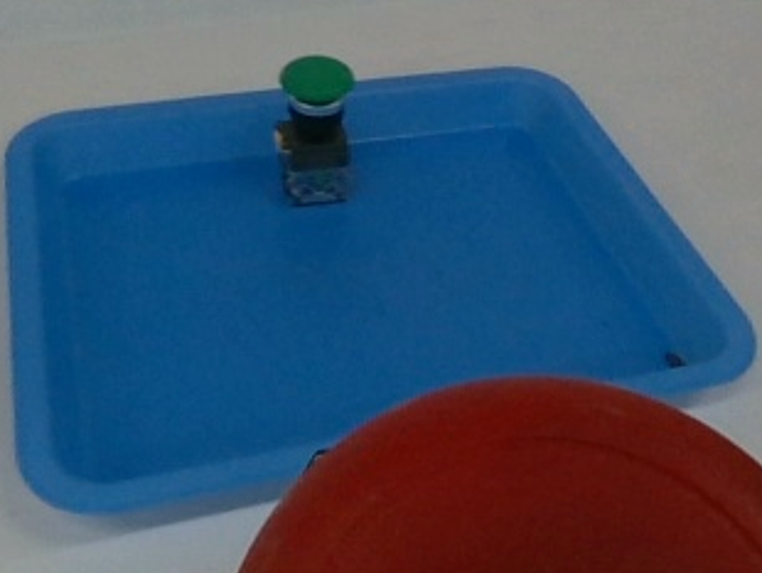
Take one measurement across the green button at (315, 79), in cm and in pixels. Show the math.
True size ≈ 3.6 cm
Edges: (281, 79), (352, 79)
Apparent size = 352 − 281 = 71 px
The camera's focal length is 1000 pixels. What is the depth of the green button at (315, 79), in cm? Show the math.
Depth = focal length × true size / apparent size = 1000 × 3.6 / 71 = 50.7 cm
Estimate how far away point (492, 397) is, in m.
0.072
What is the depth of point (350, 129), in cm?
58.4
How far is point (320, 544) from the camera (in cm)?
7.0
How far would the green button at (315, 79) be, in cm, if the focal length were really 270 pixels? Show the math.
Depth = focal length × true size / apparent size = 270 × 3.6 / 71 = 13.7 cm
